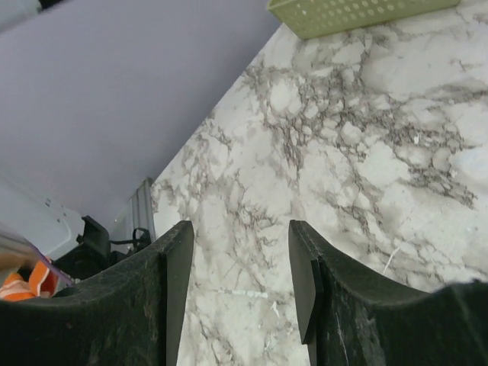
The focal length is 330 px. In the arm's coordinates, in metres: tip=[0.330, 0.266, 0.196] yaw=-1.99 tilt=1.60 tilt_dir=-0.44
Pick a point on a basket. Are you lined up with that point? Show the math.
Basket: at (316, 18)
Spot straight below the gripper: (407, 325)
Gap right in the picture ≈ 0.020 m (measured in the arm's xy plane; from this camera angle, the point appears left of the landing spot)
Gap up in the picture ≈ 0.432 m
Picture right, in the arm's axes = (cos(yaw), sin(yaw)) = (cos(-1.99), sin(-1.99)) = (-0.407, -0.913)
Picture up, in the arm's axes = (-sin(yaw), cos(yaw)) = (0.913, -0.407)
Move = gap right × picture right + gap up × picture up = 0.020 × (-0.407, -0.913) + 0.432 × (0.913, -0.407) = (0.386, -0.194) m
New position = tip + move = (0.330, 0.266) + (0.386, -0.194) = (0.716, 0.072) m
Distance to move = √(0.386² + (-0.194)²) = 0.432 m
Lined up (within 0.02 m)? 0.432 ≥ 0.02, so no
